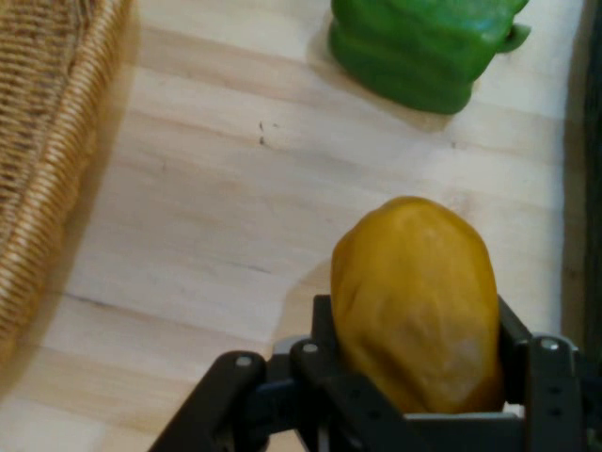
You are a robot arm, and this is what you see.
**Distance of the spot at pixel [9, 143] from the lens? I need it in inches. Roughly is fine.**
Approx. 10 in

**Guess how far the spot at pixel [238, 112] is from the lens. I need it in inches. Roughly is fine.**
Approx. 11 in

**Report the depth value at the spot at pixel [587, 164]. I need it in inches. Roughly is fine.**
Approx. 11 in

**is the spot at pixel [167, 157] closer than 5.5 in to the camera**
Nope

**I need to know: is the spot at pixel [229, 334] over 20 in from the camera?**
Nope

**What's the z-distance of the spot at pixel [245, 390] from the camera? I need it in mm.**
Approx. 125 mm

